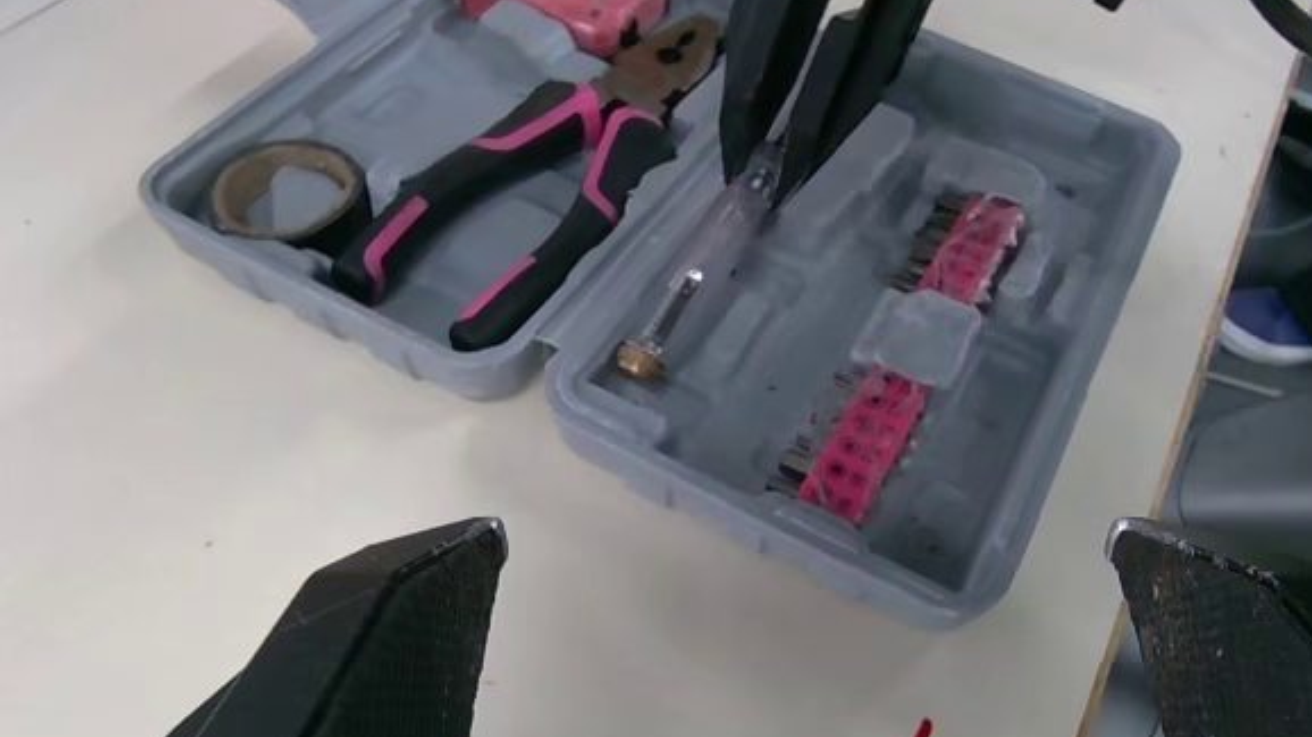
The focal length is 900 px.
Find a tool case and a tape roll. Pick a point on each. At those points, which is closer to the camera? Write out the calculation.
Tool case: pixel (405, 78), depth: about 28.5 cm
Tape roll: pixel (244, 180), depth: about 25.0 cm
Depths: 25.0 < 28.5
Closer: tape roll
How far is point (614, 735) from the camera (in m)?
0.192
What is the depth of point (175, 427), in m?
0.218
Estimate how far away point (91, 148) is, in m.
0.264
